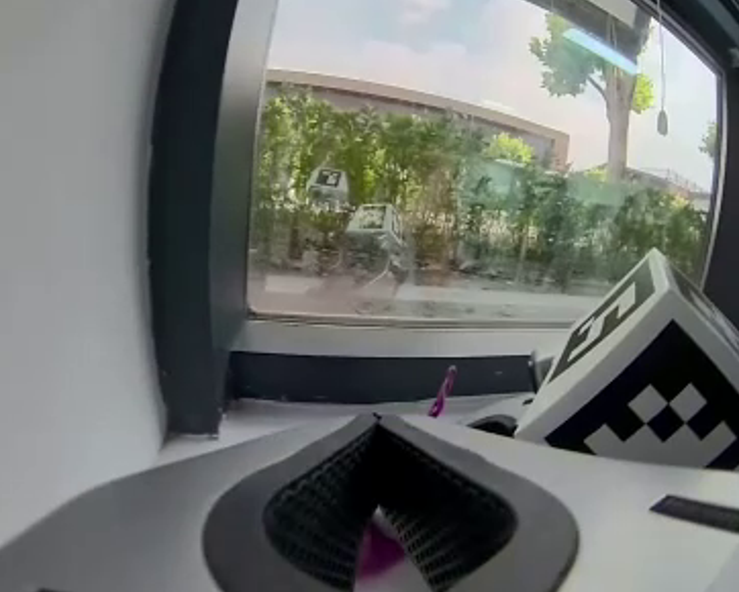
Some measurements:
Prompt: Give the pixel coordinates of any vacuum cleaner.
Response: not in the image

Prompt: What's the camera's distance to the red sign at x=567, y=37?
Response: not in the image

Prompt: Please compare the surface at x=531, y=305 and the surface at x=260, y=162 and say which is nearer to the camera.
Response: the surface at x=260, y=162

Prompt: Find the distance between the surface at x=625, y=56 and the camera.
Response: 32.5 cm

